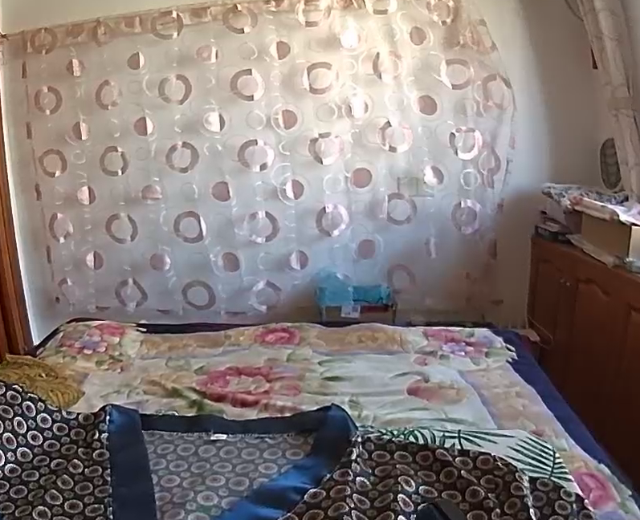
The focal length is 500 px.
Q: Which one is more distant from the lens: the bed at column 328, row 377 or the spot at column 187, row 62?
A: spot at column 187, row 62
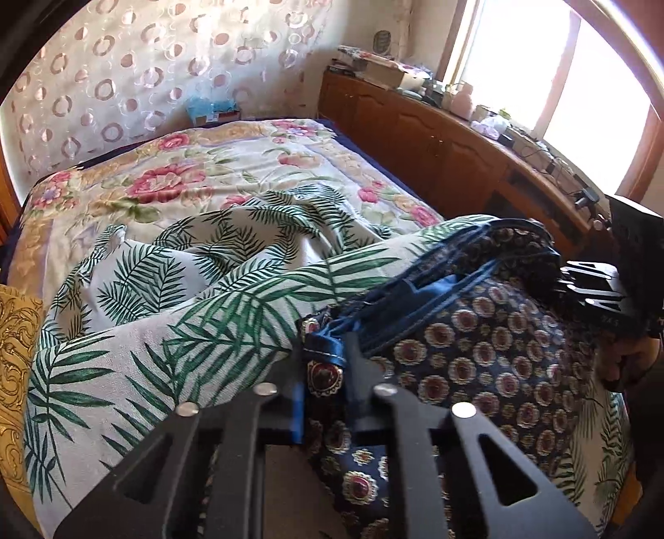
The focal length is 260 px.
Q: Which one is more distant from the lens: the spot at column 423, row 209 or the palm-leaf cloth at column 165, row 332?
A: spot at column 423, row 209
